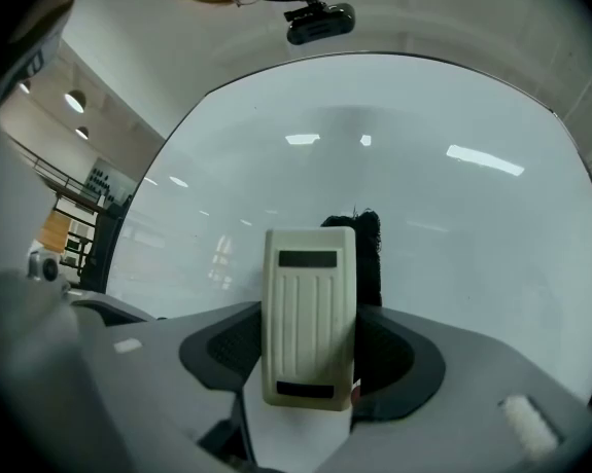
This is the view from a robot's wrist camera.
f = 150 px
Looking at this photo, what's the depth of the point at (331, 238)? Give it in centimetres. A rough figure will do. 8 centimetres
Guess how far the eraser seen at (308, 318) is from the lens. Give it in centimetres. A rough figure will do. 8 centimetres
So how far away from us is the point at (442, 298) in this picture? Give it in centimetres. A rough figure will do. 9 centimetres
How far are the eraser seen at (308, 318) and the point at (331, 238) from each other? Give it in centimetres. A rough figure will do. 4 centimetres
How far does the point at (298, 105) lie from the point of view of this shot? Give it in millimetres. 208 millimetres
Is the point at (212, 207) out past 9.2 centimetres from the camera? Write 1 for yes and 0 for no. 1
